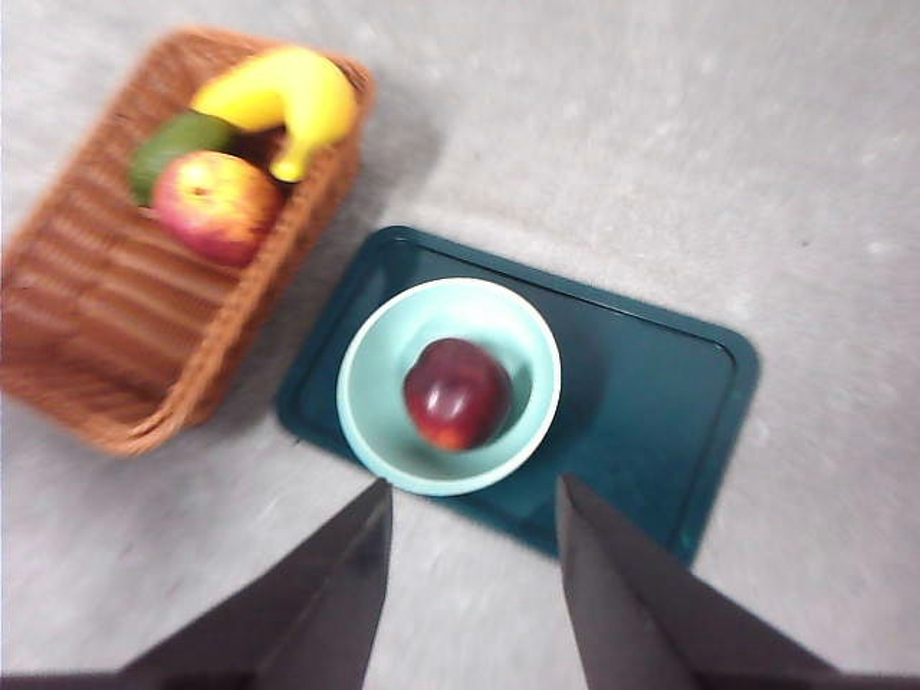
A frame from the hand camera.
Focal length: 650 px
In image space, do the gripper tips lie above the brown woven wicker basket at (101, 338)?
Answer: no
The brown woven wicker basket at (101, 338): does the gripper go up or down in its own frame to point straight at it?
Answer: down
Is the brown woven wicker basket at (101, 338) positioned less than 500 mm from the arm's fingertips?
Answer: yes
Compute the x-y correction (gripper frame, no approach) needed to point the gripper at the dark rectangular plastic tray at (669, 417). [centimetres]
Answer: right: 11.3 cm; down: 10.2 cm
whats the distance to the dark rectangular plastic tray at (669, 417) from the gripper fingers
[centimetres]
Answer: around 27.2 cm
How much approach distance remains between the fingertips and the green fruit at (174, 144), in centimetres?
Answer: around 34.6 cm
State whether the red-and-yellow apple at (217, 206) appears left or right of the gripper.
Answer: left
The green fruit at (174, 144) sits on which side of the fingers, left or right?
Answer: left
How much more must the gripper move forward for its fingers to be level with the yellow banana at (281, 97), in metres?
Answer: around 0.349 m
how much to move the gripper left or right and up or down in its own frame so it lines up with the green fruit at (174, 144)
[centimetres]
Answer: left: 19.7 cm; up: 3.9 cm
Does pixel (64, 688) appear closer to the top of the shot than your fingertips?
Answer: no
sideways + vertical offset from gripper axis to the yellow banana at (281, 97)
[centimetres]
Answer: left: 12.4 cm; up: 6.8 cm
